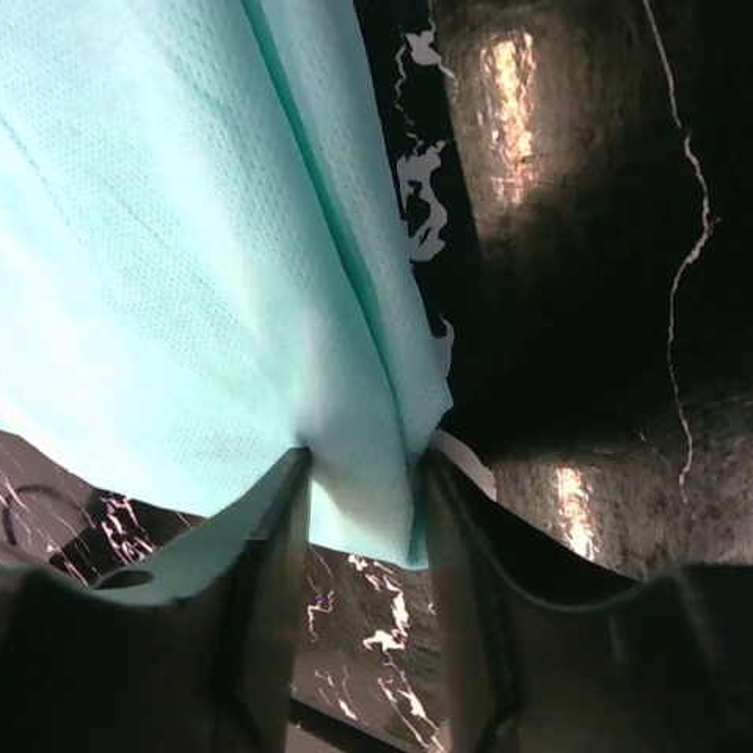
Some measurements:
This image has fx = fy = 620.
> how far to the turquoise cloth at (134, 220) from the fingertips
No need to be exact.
approximately 0.07 metres
